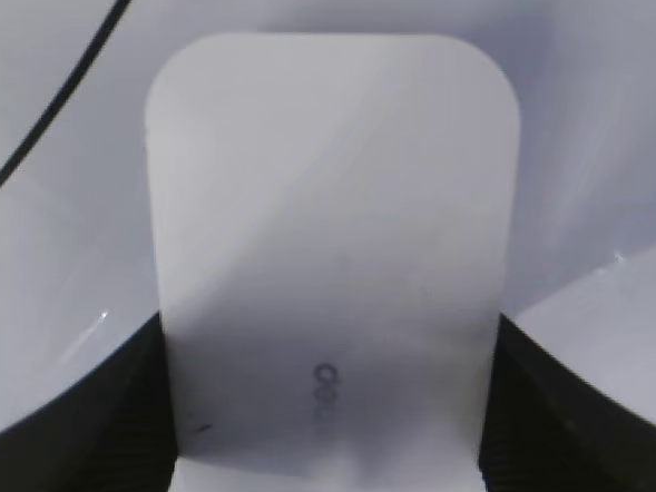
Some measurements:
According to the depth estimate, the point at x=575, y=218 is 0.14 meters from the camera.
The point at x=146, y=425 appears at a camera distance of 0.09 meters.
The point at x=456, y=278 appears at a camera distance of 0.09 meters.
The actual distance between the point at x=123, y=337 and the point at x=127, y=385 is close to 0.08 meters.
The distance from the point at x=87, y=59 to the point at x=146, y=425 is 0.08 meters.
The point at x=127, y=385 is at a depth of 0.09 meters.
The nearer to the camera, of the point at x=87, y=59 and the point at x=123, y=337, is the point at x=87, y=59.
